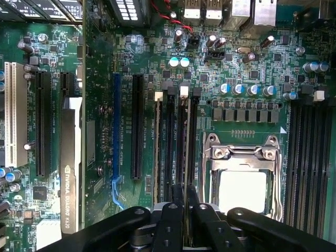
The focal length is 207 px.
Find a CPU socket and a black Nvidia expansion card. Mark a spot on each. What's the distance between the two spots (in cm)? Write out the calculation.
CPU socket: at (242, 173), depth ≈ 18.4 cm
Black Nvidia expansion card: at (70, 163), depth ≈ 11.6 cm
Difference across the image ≈ 12.3 cm
Depth difference = 18.4 - 11.6 = 6.8 cm
Straight-line distance = √(difference across the image² + depth difference²) = √(12.3² + 6.8²) = 14.1 cm
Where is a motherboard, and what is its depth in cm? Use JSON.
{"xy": [252, 67], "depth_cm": 18.6}
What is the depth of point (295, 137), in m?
0.190
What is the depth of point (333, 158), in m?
0.193
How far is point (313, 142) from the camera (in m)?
0.190
